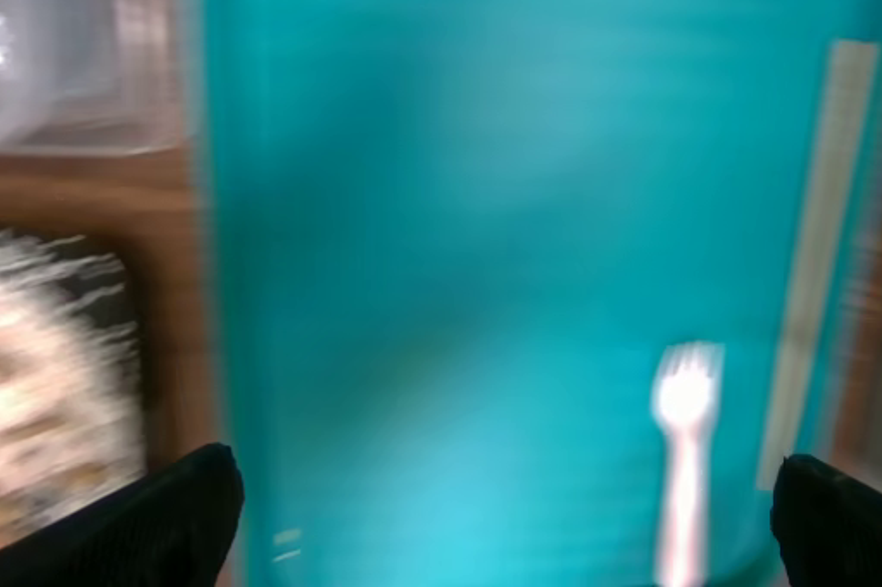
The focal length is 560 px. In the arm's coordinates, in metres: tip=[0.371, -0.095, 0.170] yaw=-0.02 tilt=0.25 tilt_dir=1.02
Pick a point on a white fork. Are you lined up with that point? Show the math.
White fork: pixel (689, 372)
Where the gripper would land: (458, 262)
Gap right in the picture ≈ 0.118 m
Gap up in the picture ≈ -0.059 m
Picture right, in the arm's axes = (cos(yaw), sin(yaw)) = (cos(-0.02), sin(-0.02)) = (1.000, -0.020)
Picture up, in the arm's axes = (-sin(yaw), cos(yaw)) = (0.020, 1.000)
Move = gap right × picture right + gap up × picture up = 0.118 × (1.000, -0.020) + (-0.059) × (0.020, 1.000) = (0.117, -0.061) m
Target = tip + move = (0.371, -0.095) + (0.117, -0.061) = (0.488, -0.156) m
Distance to move = √(0.117² + (-0.061)²) = 0.132 m
Lined up (within 0.02 m)? 0.132 ≥ 0.02, so no
